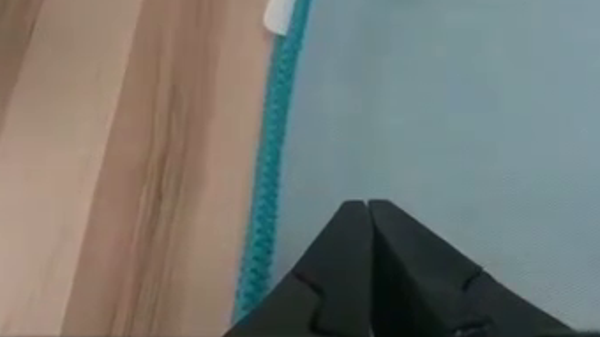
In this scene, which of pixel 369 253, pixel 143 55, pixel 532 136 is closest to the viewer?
pixel 369 253

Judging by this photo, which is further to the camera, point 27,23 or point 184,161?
point 27,23

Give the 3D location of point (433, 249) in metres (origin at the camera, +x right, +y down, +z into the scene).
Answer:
(0.019, 0.012, 0.083)

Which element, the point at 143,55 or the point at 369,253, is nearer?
the point at 369,253

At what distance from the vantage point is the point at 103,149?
15.4 cm

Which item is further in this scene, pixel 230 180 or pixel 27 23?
pixel 27 23

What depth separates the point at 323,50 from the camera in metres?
0.154

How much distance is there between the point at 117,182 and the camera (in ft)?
0.494

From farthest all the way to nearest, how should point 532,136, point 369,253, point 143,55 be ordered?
point 143,55 > point 532,136 > point 369,253

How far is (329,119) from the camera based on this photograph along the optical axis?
0.147 m

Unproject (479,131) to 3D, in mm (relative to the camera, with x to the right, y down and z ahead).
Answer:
(44, -9, 140)

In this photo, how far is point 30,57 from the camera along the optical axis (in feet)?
0.550

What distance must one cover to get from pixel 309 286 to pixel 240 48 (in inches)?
3.96

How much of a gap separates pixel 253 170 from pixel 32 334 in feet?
0.215

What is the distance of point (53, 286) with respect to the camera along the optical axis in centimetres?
14.4

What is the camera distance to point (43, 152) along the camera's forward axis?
6.16 inches

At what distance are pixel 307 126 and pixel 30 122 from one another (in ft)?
0.257

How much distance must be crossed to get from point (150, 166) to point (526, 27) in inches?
4.13

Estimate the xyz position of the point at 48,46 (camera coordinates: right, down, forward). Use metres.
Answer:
(-0.074, -0.036, 0.168)

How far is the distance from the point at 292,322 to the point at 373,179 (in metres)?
0.081

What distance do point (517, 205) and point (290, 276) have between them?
0.258 feet

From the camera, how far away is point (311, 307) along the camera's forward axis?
66 mm

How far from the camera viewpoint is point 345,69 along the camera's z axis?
0.151 meters
